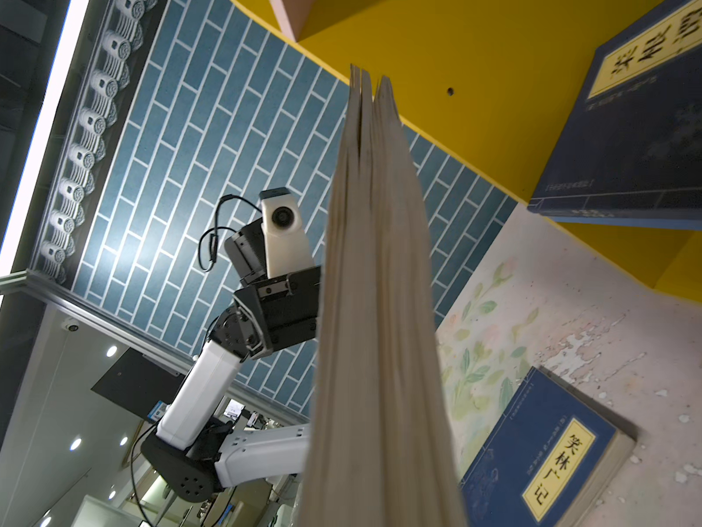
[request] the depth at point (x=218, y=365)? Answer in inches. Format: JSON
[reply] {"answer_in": 14.7}
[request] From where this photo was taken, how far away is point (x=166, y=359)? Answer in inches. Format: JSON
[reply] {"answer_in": 30.1}
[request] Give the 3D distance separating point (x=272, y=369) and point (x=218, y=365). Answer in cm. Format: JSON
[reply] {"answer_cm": 42.8}
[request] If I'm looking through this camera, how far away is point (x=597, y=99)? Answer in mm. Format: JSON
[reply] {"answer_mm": 226}
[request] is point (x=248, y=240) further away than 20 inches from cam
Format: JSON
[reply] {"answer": false}
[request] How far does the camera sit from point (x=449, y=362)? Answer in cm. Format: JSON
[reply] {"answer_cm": 56.5}
